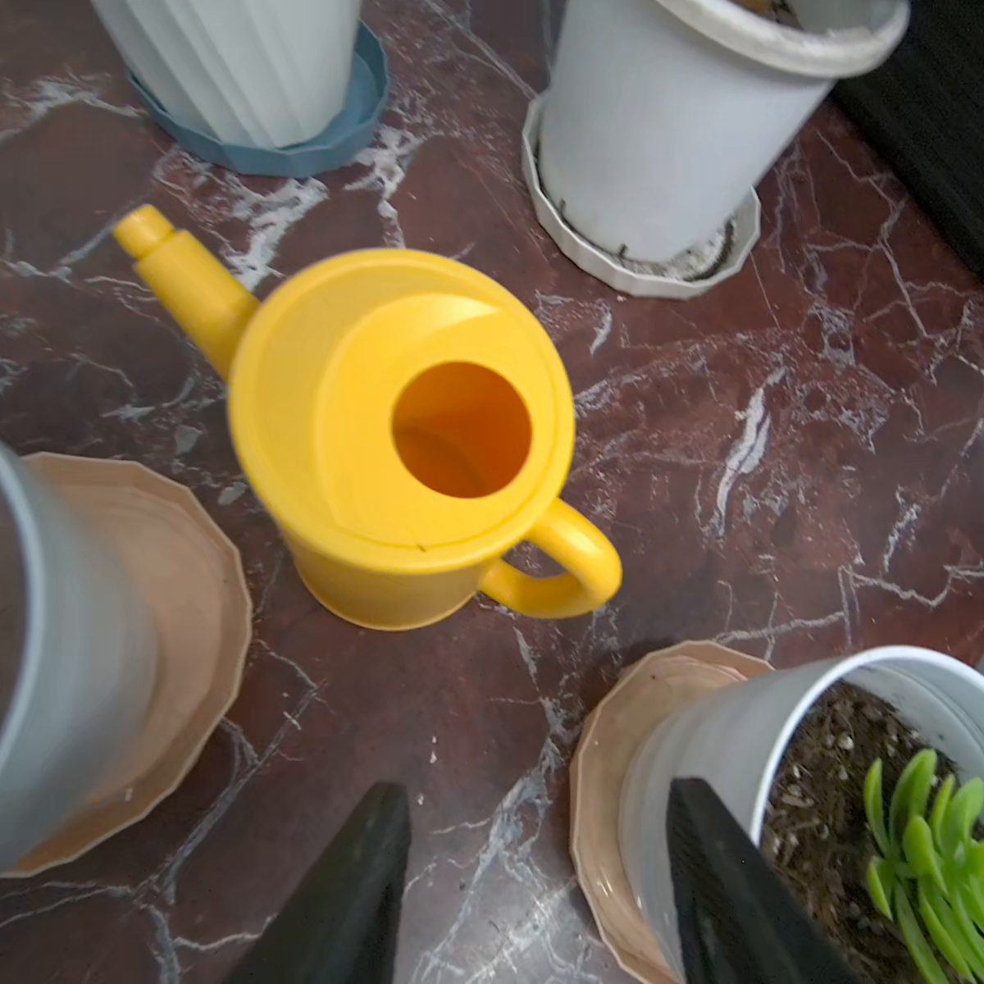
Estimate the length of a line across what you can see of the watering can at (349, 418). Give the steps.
Actual size ~ 9.5 cm
Endpoints: (246, 474), (534, 318)
Apparent size = sqrt((534 - 246)**2 + (474 - 318)**2) = 328 px
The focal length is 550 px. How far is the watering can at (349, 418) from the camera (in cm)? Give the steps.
Depth = focal length * actual size / apparent size = 550 * 9.5 / 328 = 15.9 cm
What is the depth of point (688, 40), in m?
0.23
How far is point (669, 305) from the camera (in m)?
0.35
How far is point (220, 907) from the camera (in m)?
0.20
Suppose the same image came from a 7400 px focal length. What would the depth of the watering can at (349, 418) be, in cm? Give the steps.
Depth = focal length * actual size / apparent size = 7400 * 9.5 / 328 = 214.3 cm
